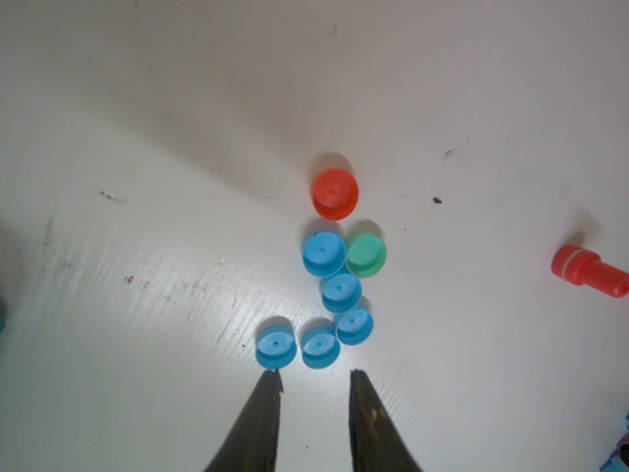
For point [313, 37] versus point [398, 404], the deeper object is point [398, 404].
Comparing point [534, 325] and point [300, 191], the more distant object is point [534, 325].
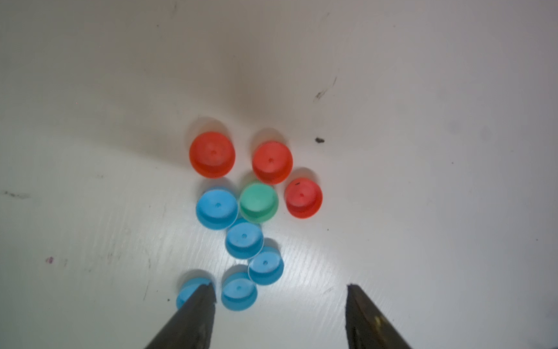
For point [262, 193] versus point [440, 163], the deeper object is point [440, 163].
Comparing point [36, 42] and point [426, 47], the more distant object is point [426, 47].
